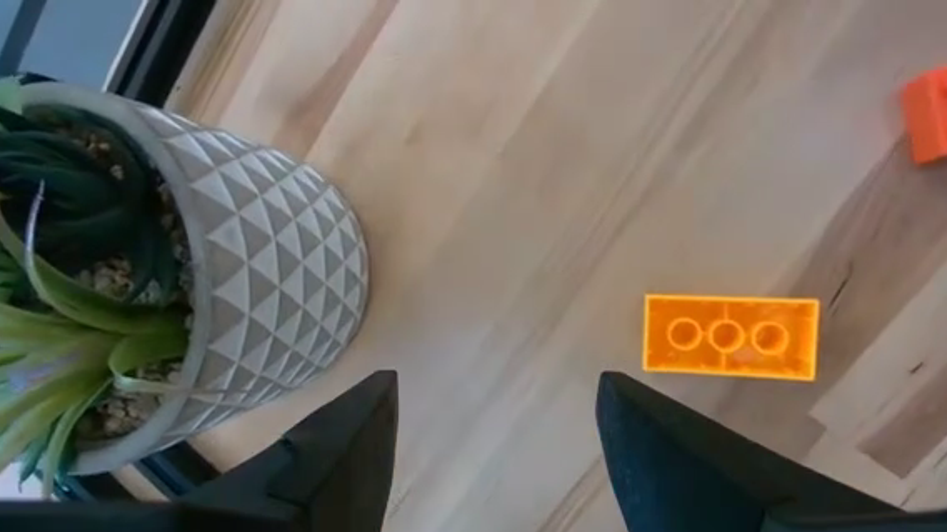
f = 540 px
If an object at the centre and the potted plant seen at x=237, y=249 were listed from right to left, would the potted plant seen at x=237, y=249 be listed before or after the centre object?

After

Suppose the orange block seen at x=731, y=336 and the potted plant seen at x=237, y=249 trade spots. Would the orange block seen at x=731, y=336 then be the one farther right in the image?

No

